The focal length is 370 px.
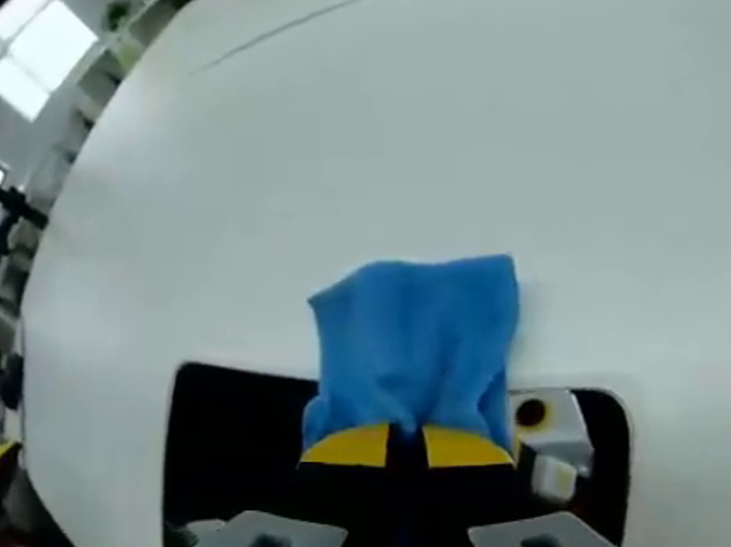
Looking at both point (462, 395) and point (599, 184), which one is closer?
point (462, 395)

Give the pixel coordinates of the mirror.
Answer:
(226,448)

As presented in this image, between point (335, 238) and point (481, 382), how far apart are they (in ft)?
0.368

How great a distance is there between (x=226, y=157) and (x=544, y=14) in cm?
27.0

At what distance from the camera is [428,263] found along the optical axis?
0.163 m

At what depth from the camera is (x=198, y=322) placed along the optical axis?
8.37 inches

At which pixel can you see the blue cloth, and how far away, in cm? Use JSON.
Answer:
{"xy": [419, 329], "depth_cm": 11.4}

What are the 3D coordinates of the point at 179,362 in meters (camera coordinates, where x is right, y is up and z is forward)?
(-0.119, -0.057, 0.208)

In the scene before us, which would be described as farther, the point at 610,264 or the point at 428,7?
the point at 428,7

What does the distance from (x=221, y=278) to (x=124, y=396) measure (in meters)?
0.132

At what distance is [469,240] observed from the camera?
0.158m

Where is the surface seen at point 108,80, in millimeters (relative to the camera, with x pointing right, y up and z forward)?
(-3109, 2233, 3104)

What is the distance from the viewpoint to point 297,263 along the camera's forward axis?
195mm

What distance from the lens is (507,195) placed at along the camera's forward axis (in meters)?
0.157

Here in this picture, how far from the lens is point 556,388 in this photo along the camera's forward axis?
0.114m

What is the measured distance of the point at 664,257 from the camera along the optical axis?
115 mm

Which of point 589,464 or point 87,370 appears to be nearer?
point 589,464

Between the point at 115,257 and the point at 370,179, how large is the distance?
0.908ft

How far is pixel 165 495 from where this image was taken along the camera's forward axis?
0.562 feet
